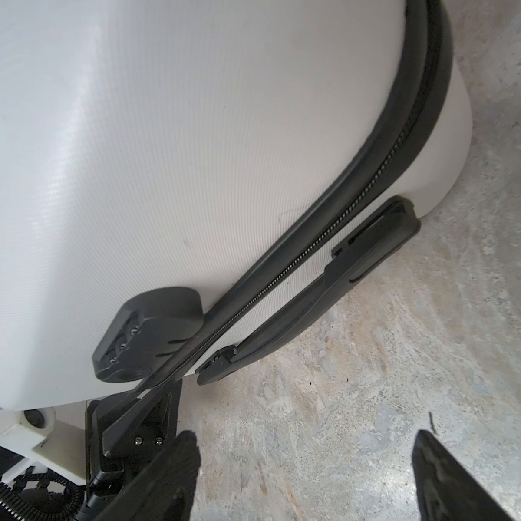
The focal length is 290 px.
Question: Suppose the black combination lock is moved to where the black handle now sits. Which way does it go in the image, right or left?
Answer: right

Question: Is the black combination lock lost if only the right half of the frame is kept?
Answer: yes

